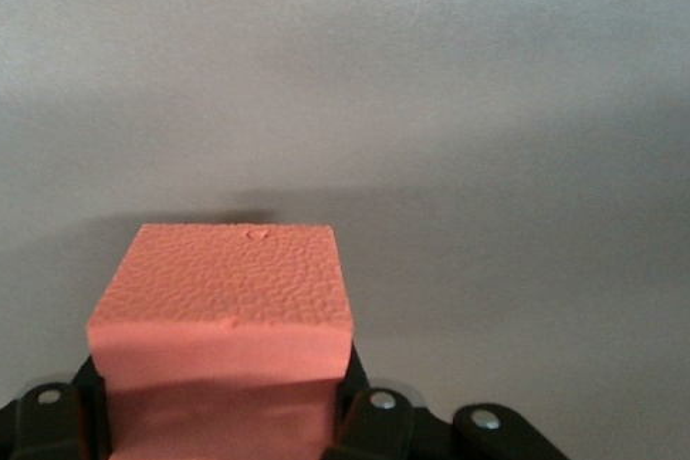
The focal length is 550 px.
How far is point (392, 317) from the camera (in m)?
0.23
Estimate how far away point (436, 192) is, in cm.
21.7
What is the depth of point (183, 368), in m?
0.12
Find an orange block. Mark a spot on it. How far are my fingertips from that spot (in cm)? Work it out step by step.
Where the fingertips would meet: at (229, 366), depth ~ 16.4 cm
Orange block: at (220, 330), depth ~ 11.7 cm
Ahead = object depth - fingertip depth = 11.7 - 16.4 = -4.7 cm
Right of the fingertips ~ 0.1 cm
Down from the fingertips ~ -2.6 cm
Total distance = sqrt(ahead**2 + right**2 + down**2) = sqrt((-4.7)**2 + 0.1**2 + (-2.6)**2) = 5.4 cm
